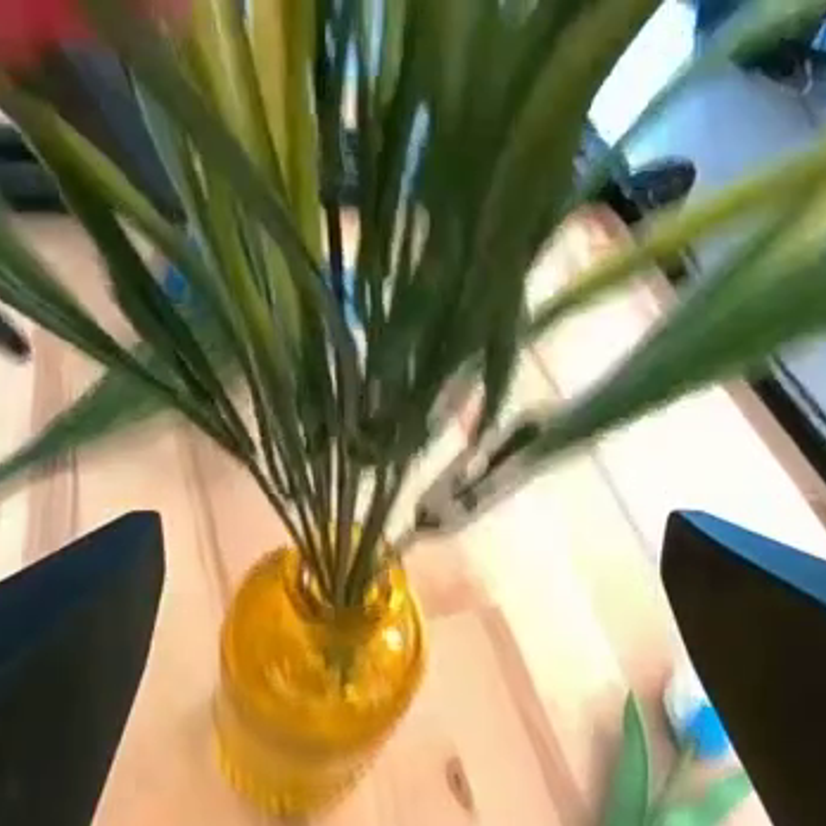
### How far apart are the jaw tips and the leaf at (x=618, y=796)?
Approx. 249 mm

### how far is the yellow vase at (x=323, y=663) off the gripper centerline, left or right?
Left: 20 mm

### In image space from the wrist cam, does the gripper go up or down toward the yellow vase at (x=323, y=663)?
Down

